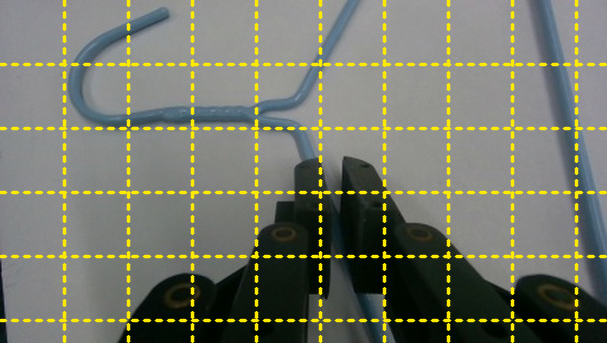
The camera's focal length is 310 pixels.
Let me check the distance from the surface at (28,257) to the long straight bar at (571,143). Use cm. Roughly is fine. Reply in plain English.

Taking depth into account, the surface at (28,257) and the long straight bar at (571,143) are 21 centimetres apart.

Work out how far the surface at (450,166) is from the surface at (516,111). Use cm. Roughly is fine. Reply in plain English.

The estimated distance from the surface at (516,111) to the surface at (450,166) is 4 centimetres.

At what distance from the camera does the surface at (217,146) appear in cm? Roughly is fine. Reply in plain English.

Measured from the camera, the surface at (217,146) is 12 centimetres away.

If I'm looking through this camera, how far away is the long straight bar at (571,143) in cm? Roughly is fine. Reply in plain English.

The z-distance from the camera to the long straight bar at (571,143) is 11 centimetres.

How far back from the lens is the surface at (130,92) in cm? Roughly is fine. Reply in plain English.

Measured from the camera, the surface at (130,92) is 13 centimetres away.

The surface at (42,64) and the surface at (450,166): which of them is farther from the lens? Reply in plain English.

When the surface at (42,64) and the surface at (450,166) are compared by camera distance, the farther is the surface at (42,64).

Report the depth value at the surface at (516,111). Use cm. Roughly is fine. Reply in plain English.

The surface at (516,111) appears at a camera distance of 12 centimetres.

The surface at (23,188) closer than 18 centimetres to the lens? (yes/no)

Yes.

